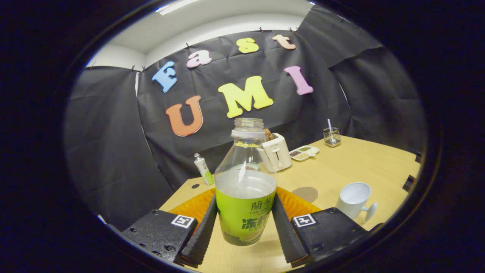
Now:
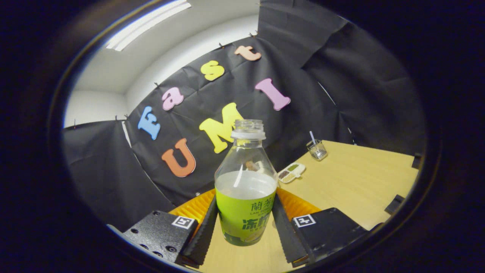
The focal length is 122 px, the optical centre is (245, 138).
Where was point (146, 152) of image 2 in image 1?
[150, 104]
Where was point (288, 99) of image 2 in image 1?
[311, 88]
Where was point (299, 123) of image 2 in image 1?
[315, 112]
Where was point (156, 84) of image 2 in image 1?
[187, 44]
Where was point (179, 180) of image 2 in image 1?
[176, 139]
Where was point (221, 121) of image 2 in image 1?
[242, 88]
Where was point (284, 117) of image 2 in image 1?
[304, 103]
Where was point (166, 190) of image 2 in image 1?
[156, 150]
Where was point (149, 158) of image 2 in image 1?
[151, 110]
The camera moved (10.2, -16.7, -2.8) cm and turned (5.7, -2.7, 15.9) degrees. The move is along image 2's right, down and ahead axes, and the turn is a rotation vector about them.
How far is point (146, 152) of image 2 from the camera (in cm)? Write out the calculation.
Same point in image 1: (150, 104)
Lens distortion: too large to triangulate
Depth ≈ 86.0 cm
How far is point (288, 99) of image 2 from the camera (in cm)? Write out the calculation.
Same point in image 1: (311, 88)
Lens distortion: too large to triangulate
Depth ≈ 86.1 cm
